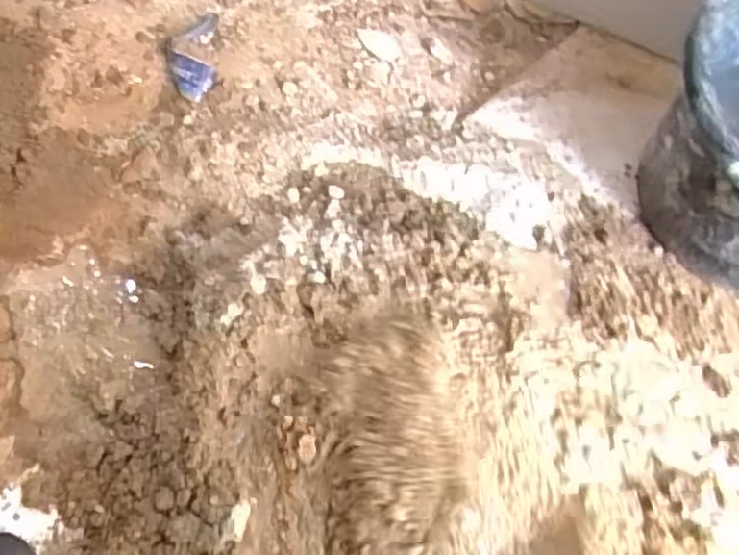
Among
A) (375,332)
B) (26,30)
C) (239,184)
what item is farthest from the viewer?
(26,30)

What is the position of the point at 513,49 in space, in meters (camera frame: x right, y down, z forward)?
(0.160, -0.260, 0.808)

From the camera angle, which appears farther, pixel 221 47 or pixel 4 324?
pixel 221 47

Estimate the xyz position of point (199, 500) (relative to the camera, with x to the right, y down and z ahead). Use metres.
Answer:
(-0.129, 0.164, 0.530)

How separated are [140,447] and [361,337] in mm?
201

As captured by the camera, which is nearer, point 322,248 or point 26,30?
point 322,248

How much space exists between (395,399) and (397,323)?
3.47 inches

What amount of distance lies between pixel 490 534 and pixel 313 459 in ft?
0.507

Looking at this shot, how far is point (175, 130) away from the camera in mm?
709

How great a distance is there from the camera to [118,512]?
54.8 cm

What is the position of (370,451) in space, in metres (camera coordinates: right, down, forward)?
(-0.003, 0.123, 0.530)

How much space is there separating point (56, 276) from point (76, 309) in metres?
0.043

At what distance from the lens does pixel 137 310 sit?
631 millimetres

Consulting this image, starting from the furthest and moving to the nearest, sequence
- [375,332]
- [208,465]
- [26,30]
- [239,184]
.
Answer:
[26,30] > [239,184] > [375,332] > [208,465]

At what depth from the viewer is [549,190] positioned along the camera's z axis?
71.8cm

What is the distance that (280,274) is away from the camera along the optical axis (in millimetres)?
613

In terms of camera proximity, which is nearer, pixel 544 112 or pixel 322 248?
pixel 322 248

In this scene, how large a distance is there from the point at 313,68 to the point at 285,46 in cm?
4.4

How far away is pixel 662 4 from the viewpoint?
2.483 ft

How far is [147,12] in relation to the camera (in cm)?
77.2

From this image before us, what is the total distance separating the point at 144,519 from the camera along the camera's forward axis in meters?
0.537

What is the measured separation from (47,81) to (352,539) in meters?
0.570

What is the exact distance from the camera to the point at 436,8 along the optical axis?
0.829 meters
